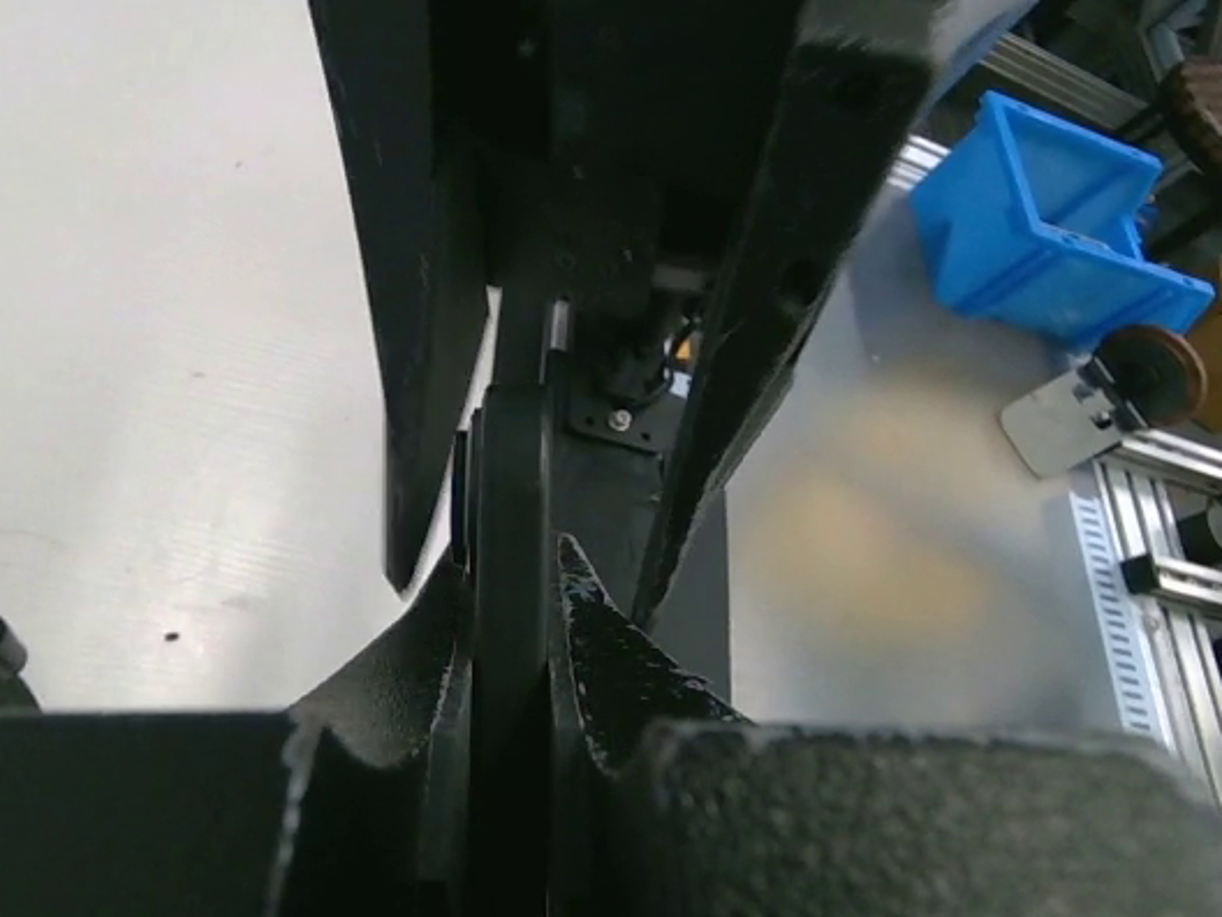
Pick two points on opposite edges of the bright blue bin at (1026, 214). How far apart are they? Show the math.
Real size ≈ 25.8 cm
Opposite edges: (922, 181), (1210, 296)
Size in the image = √((1210 − 922)² + (296 − 181)²) = 310 px
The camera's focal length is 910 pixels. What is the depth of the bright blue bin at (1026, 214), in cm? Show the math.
Depth = focal length × real size / size in the image = 910 × 25.8 / 310 = 75.7 cm
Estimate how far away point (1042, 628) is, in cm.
67.8
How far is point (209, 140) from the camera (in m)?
0.572
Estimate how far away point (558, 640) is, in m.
0.099
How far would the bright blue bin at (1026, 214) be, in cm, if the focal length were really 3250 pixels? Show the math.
Depth = focal length × real size / size in the image = 3250 × 25.8 / 310 = 270.5 cm
